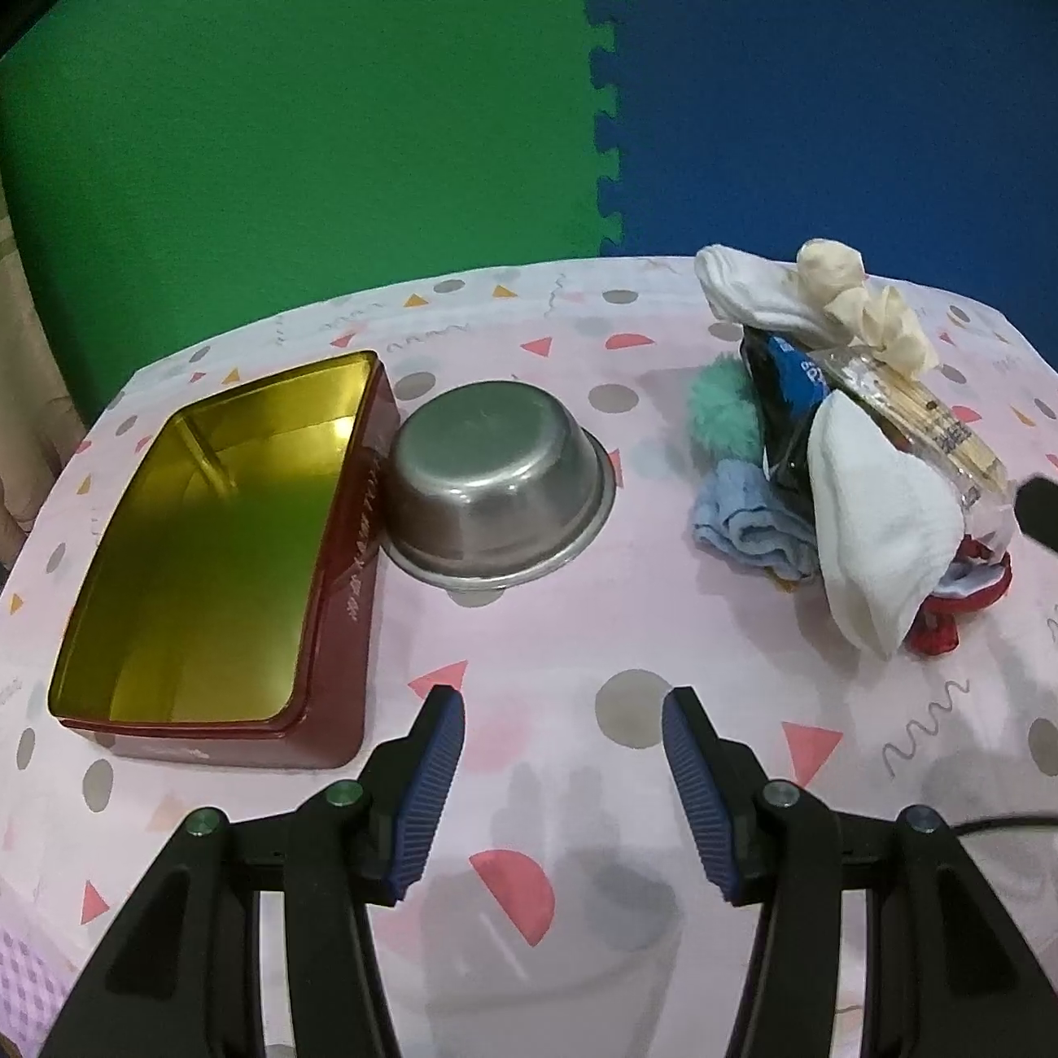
In reality, the metal bowl located at (499, 490) is 116 millimetres wide.
The camera is separated from the metal bowl located at (499, 490) by 215 millimetres.
